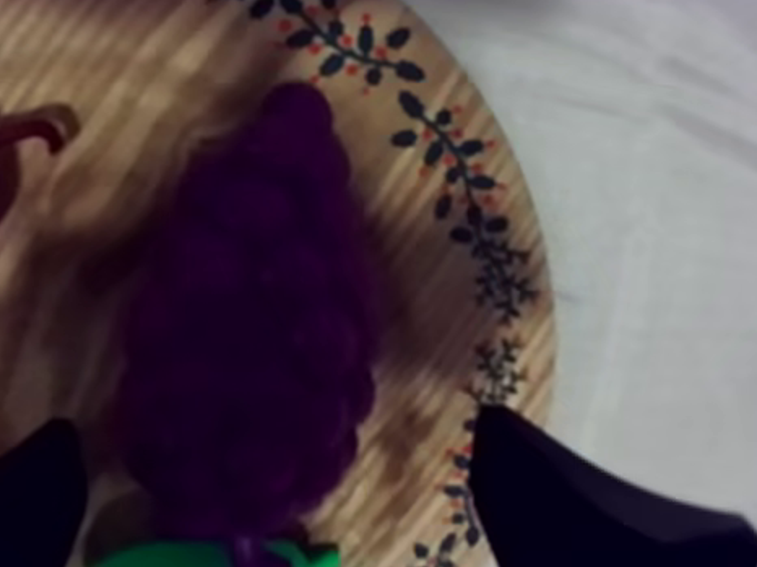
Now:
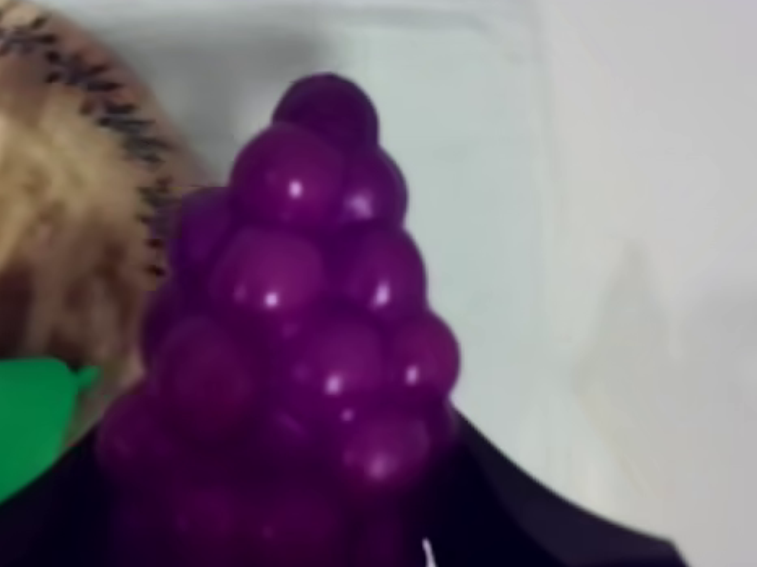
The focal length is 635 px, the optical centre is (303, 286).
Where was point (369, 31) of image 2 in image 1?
out of view
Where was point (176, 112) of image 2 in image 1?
[554, 245]
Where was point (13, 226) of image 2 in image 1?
hidden
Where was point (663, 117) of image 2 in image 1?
out of view
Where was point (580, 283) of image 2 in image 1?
out of view
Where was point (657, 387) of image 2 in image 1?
out of view
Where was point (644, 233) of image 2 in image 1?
out of view
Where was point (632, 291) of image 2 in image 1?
out of view
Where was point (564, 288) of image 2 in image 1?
out of view
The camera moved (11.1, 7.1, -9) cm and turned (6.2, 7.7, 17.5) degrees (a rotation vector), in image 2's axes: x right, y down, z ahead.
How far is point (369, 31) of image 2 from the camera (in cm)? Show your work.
In image 1: out of view, so can't triangulate
Depth ≈ 32.5 cm
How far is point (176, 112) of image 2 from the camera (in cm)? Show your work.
In image 1: (554, 245)
Lens distortion: too large to triangulate
Depth ≈ 29.2 cm
